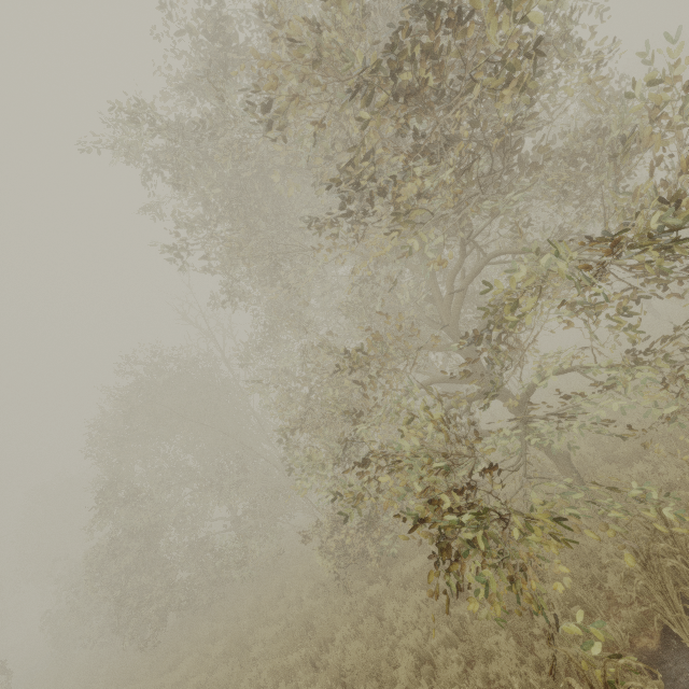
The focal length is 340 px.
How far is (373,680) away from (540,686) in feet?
10.4

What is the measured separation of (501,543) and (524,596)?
1.93ft

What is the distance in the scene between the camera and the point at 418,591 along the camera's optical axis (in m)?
8.05

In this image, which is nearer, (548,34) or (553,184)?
(548,34)

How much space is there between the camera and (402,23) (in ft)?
11.4

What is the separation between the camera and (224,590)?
17.0 metres

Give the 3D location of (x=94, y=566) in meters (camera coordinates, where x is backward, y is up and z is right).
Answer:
(-14.87, -9.59, -10.80)

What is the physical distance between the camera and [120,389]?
688 inches

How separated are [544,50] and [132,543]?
69.7ft

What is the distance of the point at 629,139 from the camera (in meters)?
4.39

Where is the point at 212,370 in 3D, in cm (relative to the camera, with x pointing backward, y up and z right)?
(-1902, -146, -728)

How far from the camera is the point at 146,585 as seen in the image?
14641 mm

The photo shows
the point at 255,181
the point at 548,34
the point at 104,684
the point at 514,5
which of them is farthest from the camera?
the point at 104,684

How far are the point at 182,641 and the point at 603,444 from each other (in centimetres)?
1676

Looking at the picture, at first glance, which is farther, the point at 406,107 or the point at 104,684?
the point at 104,684

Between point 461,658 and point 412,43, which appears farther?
point 461,658

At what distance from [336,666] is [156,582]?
36.0ft

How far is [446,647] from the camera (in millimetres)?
6715

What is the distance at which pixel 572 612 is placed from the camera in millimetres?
5719

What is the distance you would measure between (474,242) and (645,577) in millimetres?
5674

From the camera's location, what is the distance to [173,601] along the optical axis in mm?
15055

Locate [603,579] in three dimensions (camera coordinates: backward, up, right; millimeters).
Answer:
(-6133, -4188, 4609)

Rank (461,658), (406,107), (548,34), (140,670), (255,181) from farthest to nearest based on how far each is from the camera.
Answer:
(140,670)
(255,181)
(461,658)
(548,34)
(406,107)
